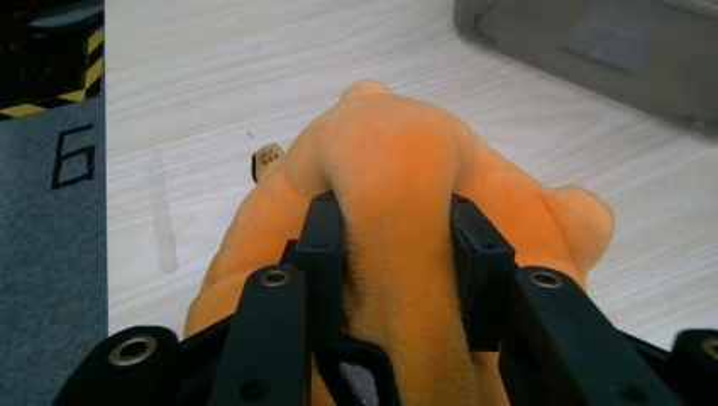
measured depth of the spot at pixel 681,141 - 21.7 cm
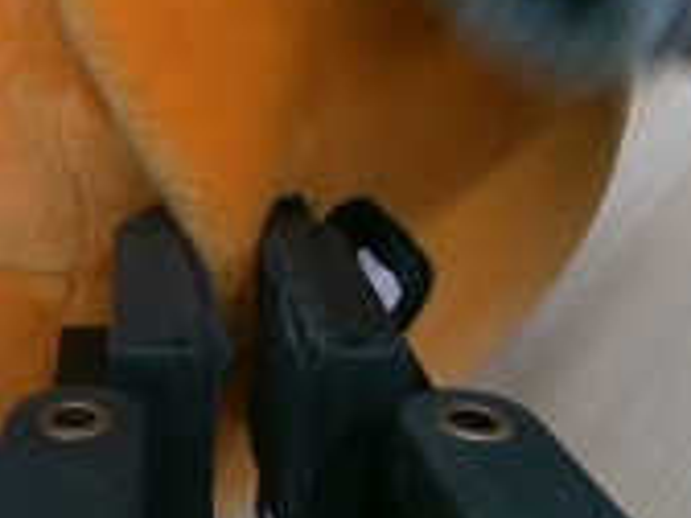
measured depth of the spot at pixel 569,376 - 21.8 cm
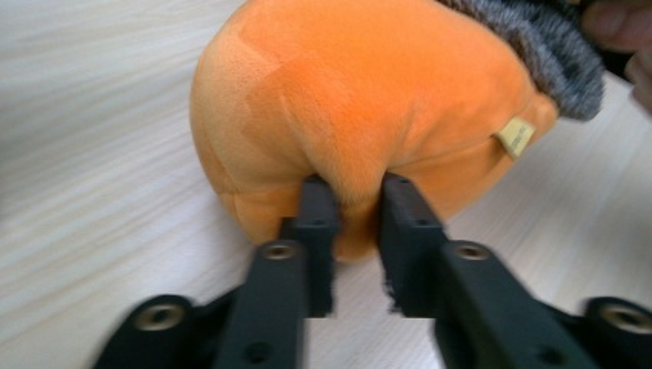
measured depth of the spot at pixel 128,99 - 19.8 cm
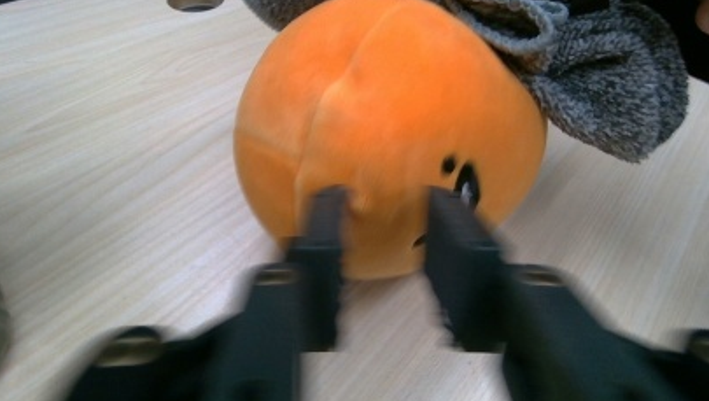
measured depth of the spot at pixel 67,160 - 21.5 cm
